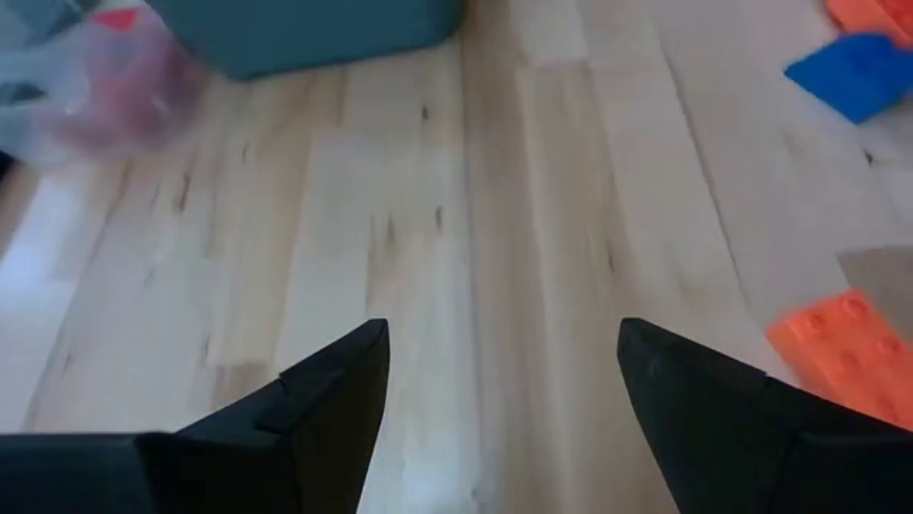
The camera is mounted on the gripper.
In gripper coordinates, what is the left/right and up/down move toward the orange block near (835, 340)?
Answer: 13.1 centimetres to the right, then 3.1 centimetres down
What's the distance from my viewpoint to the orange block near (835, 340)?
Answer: ~17.3 centimetres
